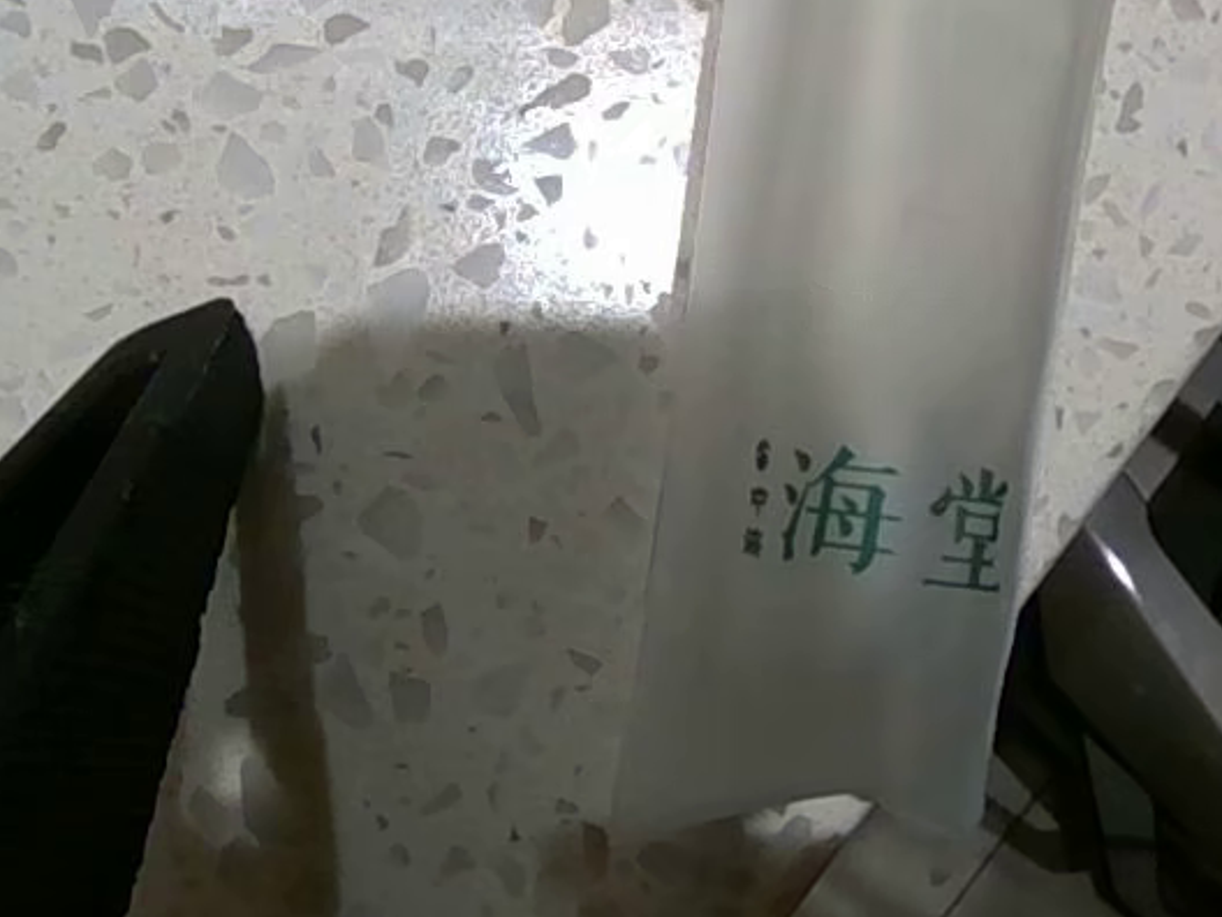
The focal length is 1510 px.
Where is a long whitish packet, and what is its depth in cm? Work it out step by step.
Location: (917, 172)
Opposite edges: (693, 176), (1068, 237)
Apparent span = √((1068 − 693)² + (237 − 176)²) = 380 px
Physical span ≈ 3.0 cm
Depth = focal length × physical span / apparent span = 1510 × 3.0 / 380 = 11.9 cm
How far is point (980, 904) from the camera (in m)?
1.01
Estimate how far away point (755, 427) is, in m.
0.12
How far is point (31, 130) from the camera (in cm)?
12.8
